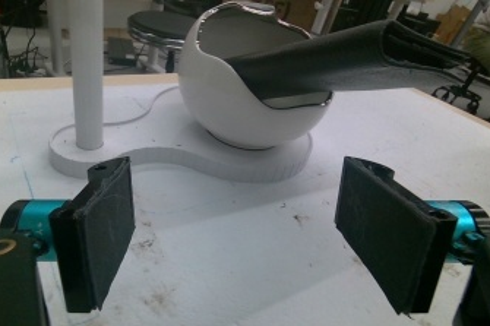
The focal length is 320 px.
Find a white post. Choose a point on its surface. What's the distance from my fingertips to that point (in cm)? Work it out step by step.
Where the fingertips would meet: pixel (235, 196), depth ≈ 11.4 cm
White post: pixel (81, 22), depth ≈ 19.1 cm
Ahead = object depth − fingertip depth = 19.1 − 11.4 = 7.7 cm
Right of the fingertips ≈ -8.6 cm
Down from the fingertips ≈ -10.0 cm
Straight-line distance = √(ahead² + right² + down²) = √(7.7² + (-8.6)² + (-10.0)²) = 15.3 cm
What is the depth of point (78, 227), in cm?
7.0
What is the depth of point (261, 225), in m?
0.232
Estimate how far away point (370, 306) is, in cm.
19.6
